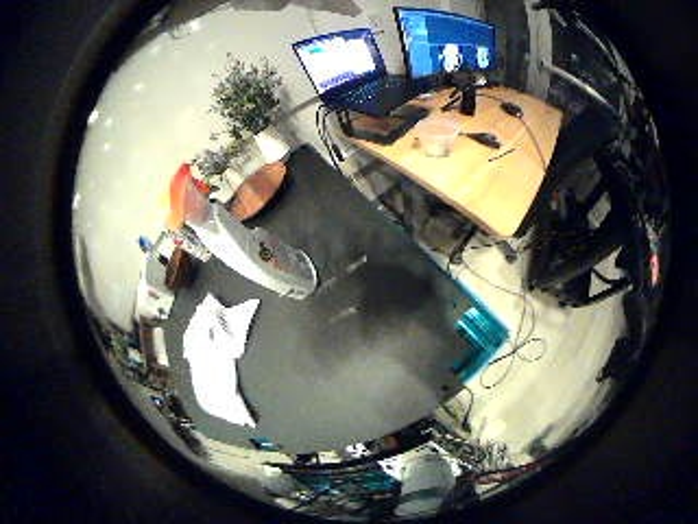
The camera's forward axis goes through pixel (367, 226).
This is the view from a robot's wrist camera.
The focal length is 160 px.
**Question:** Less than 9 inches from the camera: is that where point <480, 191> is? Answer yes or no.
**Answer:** No

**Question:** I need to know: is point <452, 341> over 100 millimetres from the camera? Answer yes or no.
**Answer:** Yes

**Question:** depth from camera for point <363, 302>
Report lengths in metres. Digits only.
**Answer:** 0.25

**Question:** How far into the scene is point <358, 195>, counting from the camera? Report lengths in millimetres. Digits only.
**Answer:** 390

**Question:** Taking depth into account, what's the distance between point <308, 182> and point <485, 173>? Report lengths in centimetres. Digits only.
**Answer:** 50

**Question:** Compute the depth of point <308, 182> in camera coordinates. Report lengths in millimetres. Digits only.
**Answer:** 473

